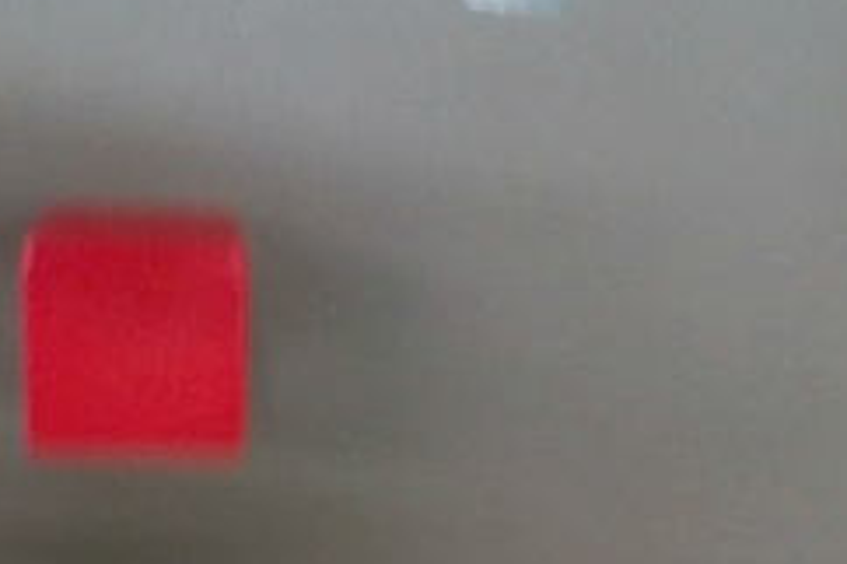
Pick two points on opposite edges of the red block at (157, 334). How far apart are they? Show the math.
Real span ≈ 5.0 cm
Edge pixels: (19, 334), (250, 334)
Span in pixels = 250 - 19 = 231 px
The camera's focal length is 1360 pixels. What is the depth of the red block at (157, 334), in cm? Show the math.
Depth = focal length × real span / span in pixels = 1360 × 5.0 / 231 = 29.4 cm
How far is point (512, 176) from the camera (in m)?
0.333
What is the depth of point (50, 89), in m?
0.321
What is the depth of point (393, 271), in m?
0.340
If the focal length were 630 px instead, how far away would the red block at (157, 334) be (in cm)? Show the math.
Depth = focal length × real span / span in pixels = 630 × 5.0 / 231 = 13.6 cm
